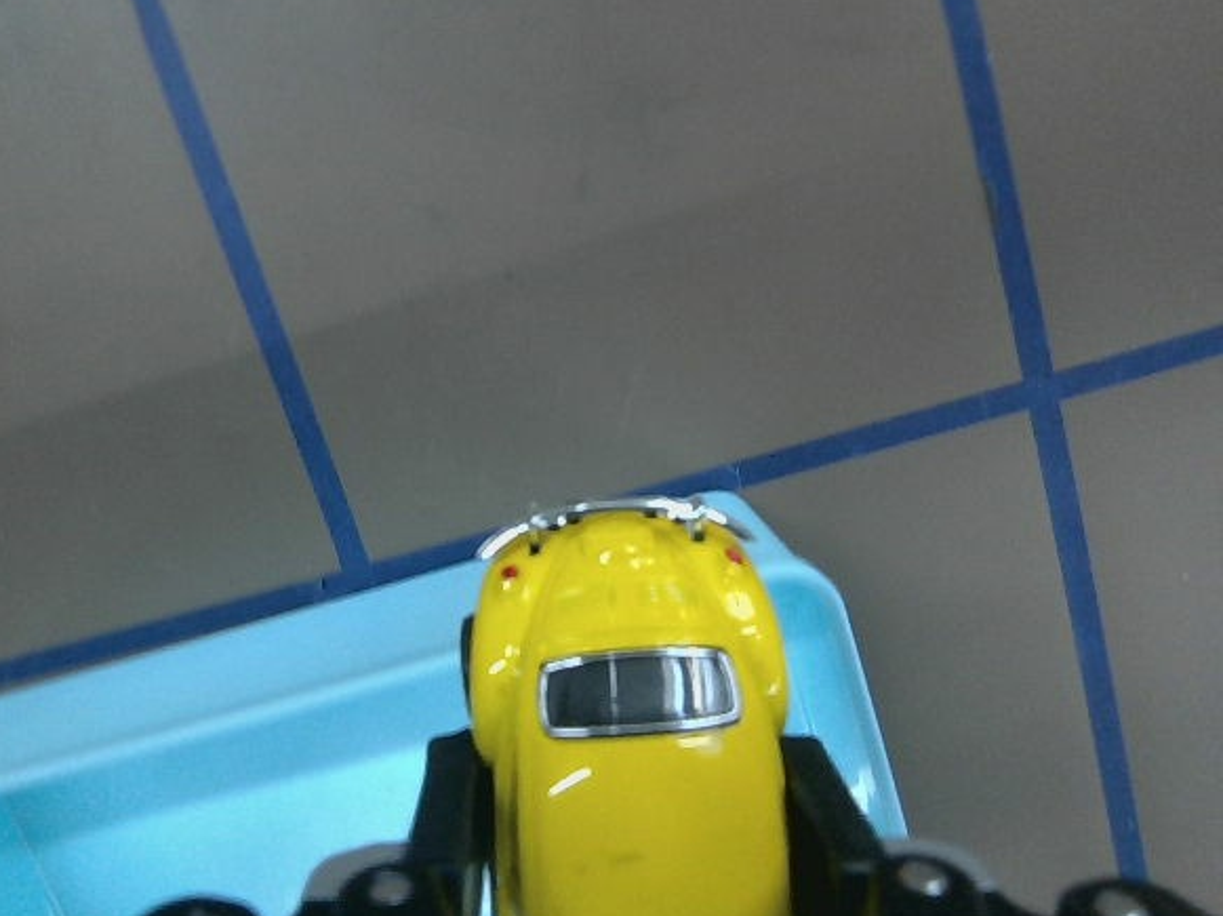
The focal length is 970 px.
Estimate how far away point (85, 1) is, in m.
0.31
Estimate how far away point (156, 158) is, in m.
0.32
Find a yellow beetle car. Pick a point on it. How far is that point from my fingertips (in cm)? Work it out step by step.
Where the fingertips would meet: pixel (628, 797), depth ≈ 16.0 cm
Yellow beetle car: pixel (626, 670), depth ≈ 13.2 cm
Ahead = object depth - fingertip depth = 13.2 - 16.0 = -2.8 cm
Right of the fingertips ≈ -0.2 cm
Down from the fingertips ≈ -2.8 cm
Distance = sqrt(ahead^2 + right^2 + down^2) = sqrt((-2.8)^2 + (-0.2)^2 + (-2.8)^2) = 4.0 cm
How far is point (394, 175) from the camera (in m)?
0.32
